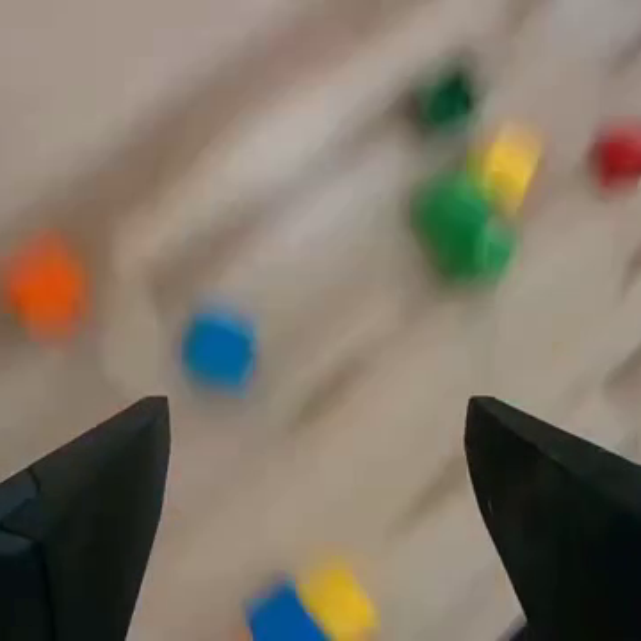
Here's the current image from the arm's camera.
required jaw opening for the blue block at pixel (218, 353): 37 mm
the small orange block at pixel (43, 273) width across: 38 mm
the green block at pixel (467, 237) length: 65 mm
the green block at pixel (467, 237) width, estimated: 42 mm
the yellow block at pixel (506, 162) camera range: 312 mm
